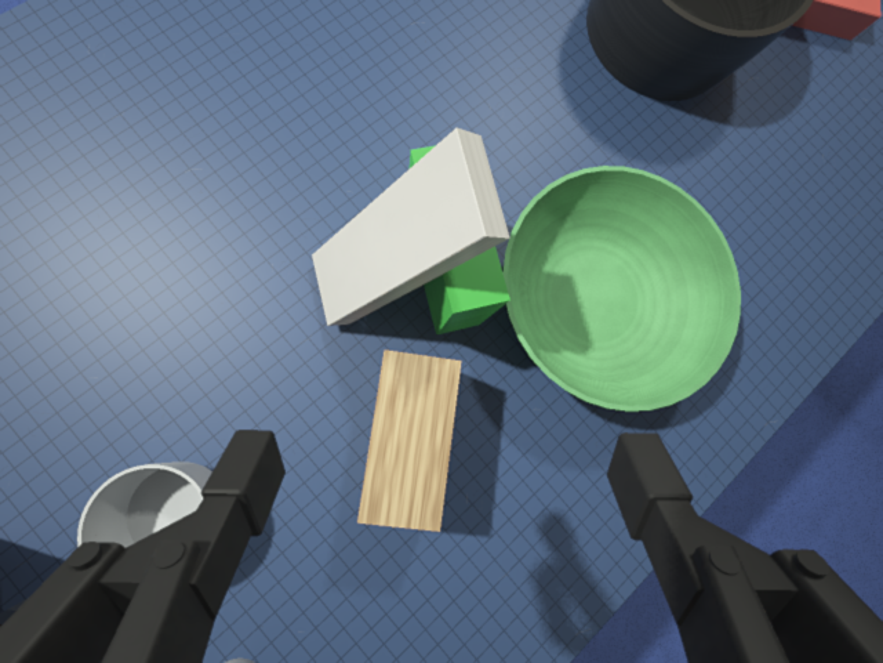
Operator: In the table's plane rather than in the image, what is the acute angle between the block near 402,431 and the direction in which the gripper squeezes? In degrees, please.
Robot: 83°
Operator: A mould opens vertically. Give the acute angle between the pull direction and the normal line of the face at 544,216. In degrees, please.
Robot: 56°
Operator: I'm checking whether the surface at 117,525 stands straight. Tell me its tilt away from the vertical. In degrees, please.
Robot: 7°
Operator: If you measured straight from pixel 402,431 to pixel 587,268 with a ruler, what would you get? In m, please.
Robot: 0.18 m
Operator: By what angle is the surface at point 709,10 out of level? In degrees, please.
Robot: 1°
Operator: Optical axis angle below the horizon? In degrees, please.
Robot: 79°
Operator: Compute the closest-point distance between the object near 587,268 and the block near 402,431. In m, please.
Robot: 0.04 m
